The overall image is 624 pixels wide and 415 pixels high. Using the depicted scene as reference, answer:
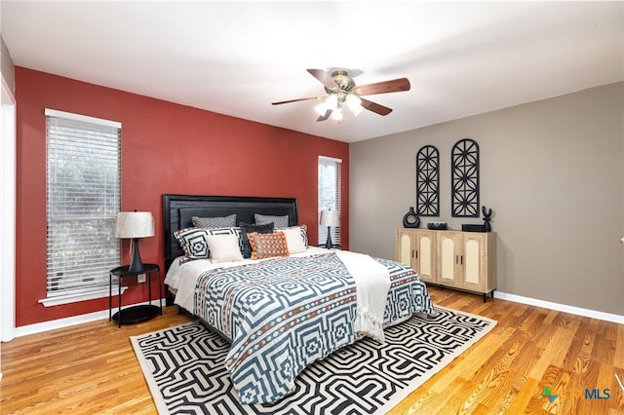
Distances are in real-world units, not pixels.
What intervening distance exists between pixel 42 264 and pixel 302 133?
3.86m

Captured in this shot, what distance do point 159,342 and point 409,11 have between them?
336cm

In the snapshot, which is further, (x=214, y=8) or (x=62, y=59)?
(x=62, y=59)

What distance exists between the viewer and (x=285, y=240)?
3689 mm

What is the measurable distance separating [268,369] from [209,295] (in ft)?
3.08

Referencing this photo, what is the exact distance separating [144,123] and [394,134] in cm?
391

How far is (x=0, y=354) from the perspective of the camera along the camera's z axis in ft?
7.96

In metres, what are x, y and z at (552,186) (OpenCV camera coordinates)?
(2.96, -0.26, 3.56)

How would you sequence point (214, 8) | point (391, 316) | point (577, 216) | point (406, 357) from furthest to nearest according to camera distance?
point (577, 216) > point (391, 316) > point (406, 357) > point (214, 8)

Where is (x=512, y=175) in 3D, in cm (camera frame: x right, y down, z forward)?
(268, -42, 388)

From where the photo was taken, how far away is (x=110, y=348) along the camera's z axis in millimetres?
2545

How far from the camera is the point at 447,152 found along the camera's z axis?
4.50m

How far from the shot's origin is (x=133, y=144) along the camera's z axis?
3.40 metres

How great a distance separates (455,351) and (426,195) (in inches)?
109

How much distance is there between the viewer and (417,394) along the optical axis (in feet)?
6.33

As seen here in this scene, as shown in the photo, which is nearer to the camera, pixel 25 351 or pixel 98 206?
pixel 25 351

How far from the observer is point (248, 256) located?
11.7ft

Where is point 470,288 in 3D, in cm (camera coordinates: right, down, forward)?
(214, 110, 391)

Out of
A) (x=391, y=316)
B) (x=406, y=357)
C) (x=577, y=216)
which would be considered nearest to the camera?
(x=406, y=357)

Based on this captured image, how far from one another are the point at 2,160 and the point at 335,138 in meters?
4.51

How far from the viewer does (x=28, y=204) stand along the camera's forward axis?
2.81 meters

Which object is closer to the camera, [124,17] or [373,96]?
[124,17]

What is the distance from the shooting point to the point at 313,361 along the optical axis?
2166 mm
